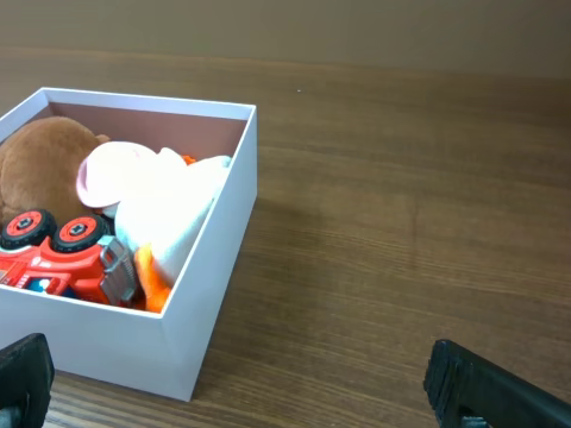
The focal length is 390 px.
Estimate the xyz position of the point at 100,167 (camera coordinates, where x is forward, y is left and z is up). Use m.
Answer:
(0.272, 0.137, 0.035)

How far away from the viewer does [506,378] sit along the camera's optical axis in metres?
0.076

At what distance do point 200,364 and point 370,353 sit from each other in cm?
10.7

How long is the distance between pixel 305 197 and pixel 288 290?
0.344 feet

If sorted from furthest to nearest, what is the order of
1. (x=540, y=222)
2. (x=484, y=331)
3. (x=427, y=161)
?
(x=427, y=161) > (x=540, y=222) > (x=484, y=331)

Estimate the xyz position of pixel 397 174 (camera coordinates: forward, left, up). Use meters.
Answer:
(0.390, -0.109, 0.039)

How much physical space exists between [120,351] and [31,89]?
19.10 inches

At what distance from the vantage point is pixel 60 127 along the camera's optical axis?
0.908 feet

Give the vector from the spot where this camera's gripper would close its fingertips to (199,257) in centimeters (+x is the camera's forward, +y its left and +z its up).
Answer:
(10.0, 3.4, 1.2)

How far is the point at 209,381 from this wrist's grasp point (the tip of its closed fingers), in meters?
0.156

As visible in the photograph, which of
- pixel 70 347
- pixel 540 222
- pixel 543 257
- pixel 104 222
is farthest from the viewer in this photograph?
pixel 540 222

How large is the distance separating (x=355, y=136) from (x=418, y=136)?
6.9 centimetres

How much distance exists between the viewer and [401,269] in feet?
0.994

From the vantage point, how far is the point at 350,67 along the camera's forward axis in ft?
1.885

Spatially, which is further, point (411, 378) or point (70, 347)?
point (411, 378)

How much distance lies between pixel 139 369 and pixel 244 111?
19.4cm

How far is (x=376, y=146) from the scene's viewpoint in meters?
0.425

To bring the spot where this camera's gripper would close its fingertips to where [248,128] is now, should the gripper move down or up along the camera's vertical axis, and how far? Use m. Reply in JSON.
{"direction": "up", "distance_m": 0.095}

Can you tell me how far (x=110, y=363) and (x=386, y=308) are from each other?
182mm

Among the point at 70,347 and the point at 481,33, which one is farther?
the point at 481,33

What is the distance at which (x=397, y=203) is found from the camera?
35.9 centimetres

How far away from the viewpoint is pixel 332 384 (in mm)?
235

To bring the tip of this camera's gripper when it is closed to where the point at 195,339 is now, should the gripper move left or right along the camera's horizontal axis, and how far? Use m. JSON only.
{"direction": "left", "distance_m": 0.041}

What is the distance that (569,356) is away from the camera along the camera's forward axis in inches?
10.24

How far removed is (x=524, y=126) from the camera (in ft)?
1.533

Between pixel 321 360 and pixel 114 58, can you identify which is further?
pixel 114 58

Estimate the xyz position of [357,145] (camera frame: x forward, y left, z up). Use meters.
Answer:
(0.425, -0.076, 0.074)
